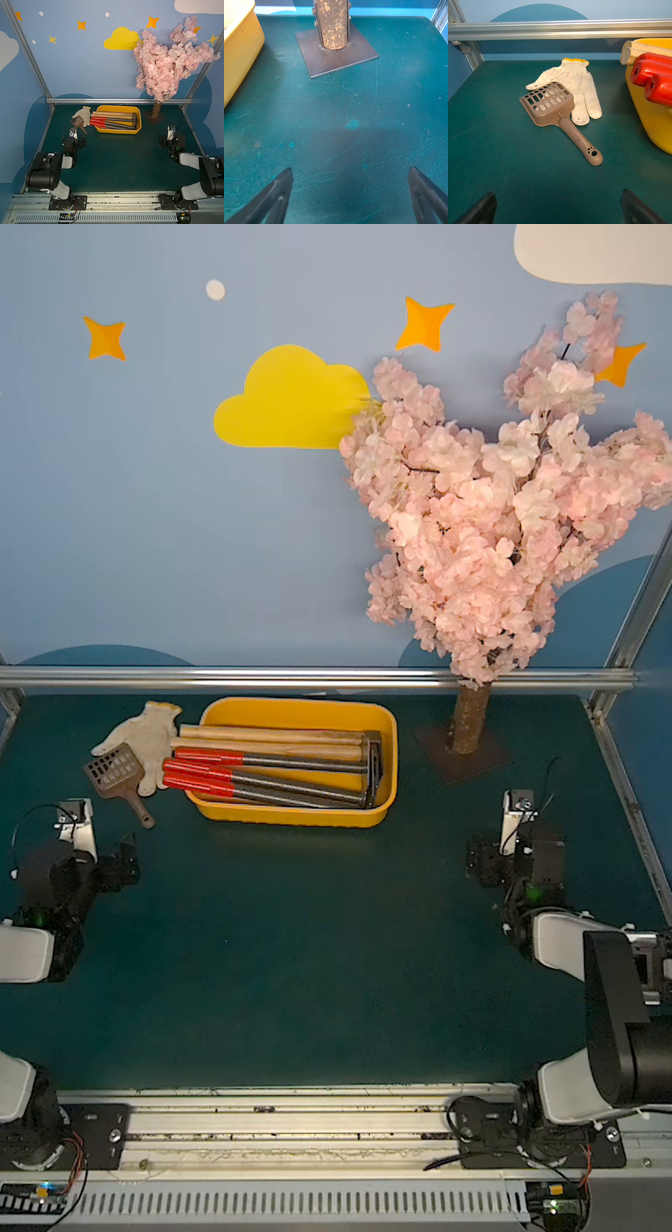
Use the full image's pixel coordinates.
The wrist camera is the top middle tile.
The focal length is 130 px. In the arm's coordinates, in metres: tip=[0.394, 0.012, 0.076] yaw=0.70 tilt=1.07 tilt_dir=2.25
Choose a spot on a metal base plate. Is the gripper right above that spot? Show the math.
Metal base plate: at (337, 60)
Going straight down, the gripper lands at: (349, 188)
Gap right in the picture ≈ -0.026 m
Gap up in the picture ≈ 0.209 m
Picture right, in the arm's axes = (cos(yaw), sin(yaw)) = (cos(0.70), sin(0.70)) = (0.765, 0.644)
Picture up, in the arm's axes = (-sin(yaw), cos(yaw)) = (-0.644, 0.765)
Move = gap right · picture right + gap up · picture up = -0.026 · (0.765, 0.644) + 0.209 · (-0.644, 0.765) = (-0.154, 0.143) m
Goal = tip + move = (0.394, 0.012) + (-0.154, 0.143) = (0.240, 0.155) m
Distance to move = √((-0.154)² + 0.143²) = 0.210 m
Lined up (within 0.02 m)? 0.210 ≥ 0.02, so no
